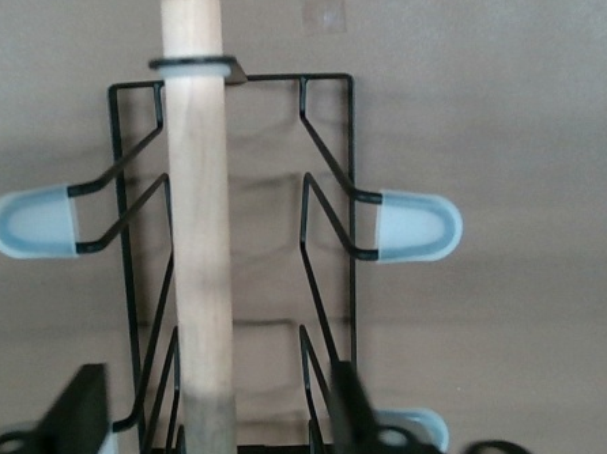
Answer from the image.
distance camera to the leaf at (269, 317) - Not in frame.
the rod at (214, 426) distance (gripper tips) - 0.031 m.
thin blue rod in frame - No.
